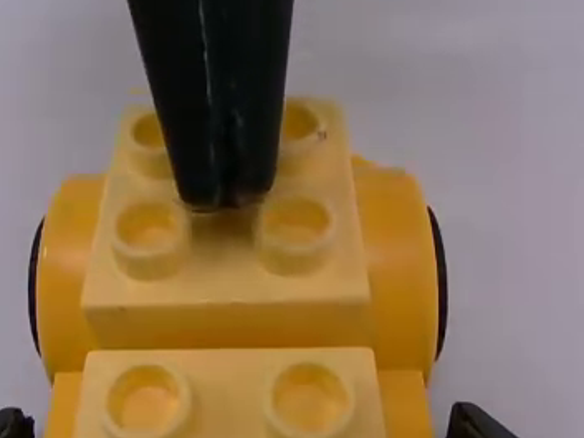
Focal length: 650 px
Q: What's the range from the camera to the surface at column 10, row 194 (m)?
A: 0.136 m
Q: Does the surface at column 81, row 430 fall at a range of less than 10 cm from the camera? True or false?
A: True
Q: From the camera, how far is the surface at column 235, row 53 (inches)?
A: 2.4 in
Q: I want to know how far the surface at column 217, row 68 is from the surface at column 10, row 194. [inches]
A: 3.6 in
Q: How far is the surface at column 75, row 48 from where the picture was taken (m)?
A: 0.168 m
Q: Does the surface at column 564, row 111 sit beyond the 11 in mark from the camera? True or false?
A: False
